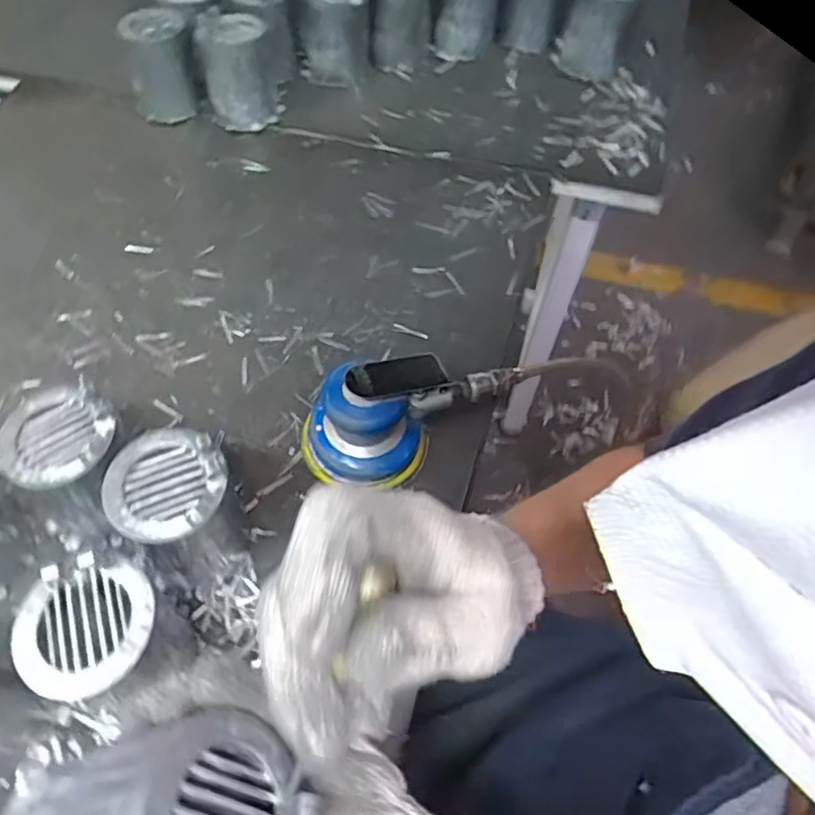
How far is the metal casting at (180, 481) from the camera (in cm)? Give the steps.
Endpoints: (101, 489), (228, 489)
Actual size ≈ 9.9 cm
Apparent size = 228 - 101 = 127 px
Focal length ≈ 630 px
Distance from the camera = focal length · actual size / apparent size = 630 · 9.9 / 127 = 49.1 cm
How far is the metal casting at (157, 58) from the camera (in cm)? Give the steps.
Endpoints: (149, 7), (164, 125)
Actual size ≈ 16.4 cm
Apparent size = √((164 - 149)² + (125 - 7)²) = 119 px
Distance from the camera = focal length · actual size / apparent size = 630 · 16.4 / 119 = 86.8 cm
